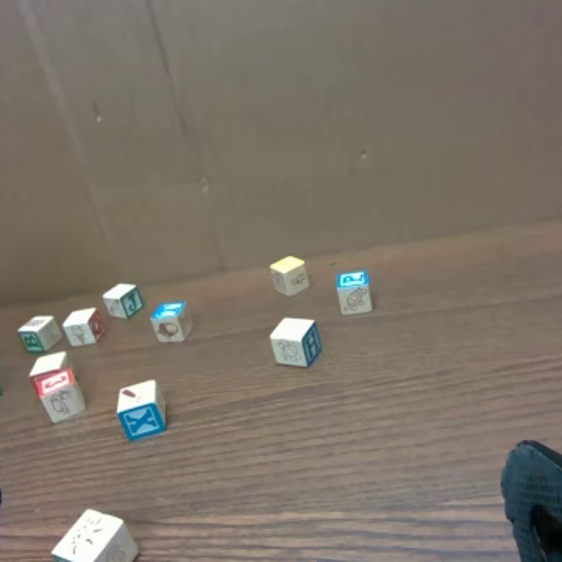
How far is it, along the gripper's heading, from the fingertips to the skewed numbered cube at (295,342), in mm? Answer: 291 millimeters
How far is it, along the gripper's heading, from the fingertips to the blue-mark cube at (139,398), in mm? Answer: 249 millimeters
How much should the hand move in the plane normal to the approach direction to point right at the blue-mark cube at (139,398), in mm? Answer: left: 98 millimeters, then down: 178 millimeters
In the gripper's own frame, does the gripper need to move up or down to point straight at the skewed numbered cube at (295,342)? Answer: down
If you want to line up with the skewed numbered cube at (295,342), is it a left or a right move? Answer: right
